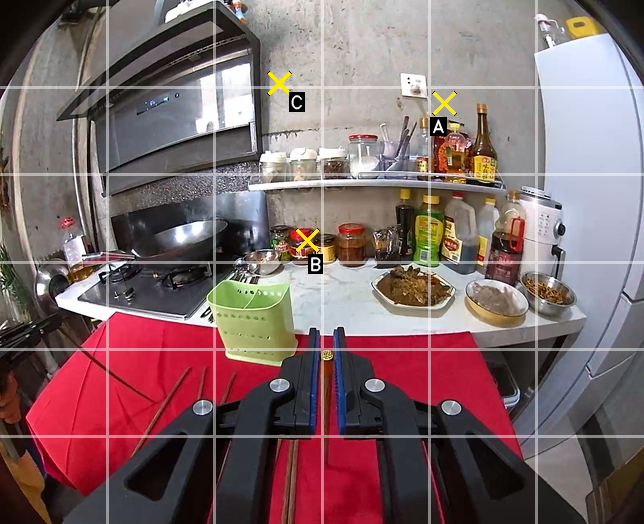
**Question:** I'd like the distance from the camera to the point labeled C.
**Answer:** 0.644 meters

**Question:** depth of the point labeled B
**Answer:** 0.824 meters

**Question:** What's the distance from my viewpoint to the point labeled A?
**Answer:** 0.609 meters

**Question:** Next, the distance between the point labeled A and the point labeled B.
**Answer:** 0.681 meters

